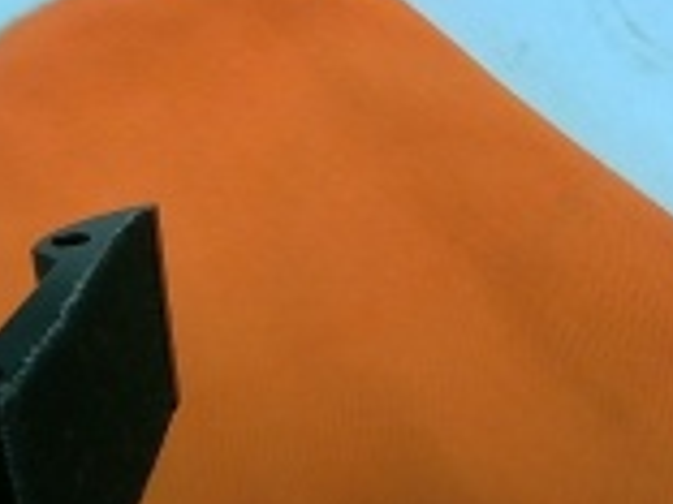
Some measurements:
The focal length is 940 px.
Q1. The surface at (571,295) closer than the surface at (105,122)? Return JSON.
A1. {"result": true}

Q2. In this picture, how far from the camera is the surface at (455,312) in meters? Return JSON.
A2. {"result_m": 0.154}

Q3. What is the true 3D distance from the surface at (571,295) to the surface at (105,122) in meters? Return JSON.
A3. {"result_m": 0.098}

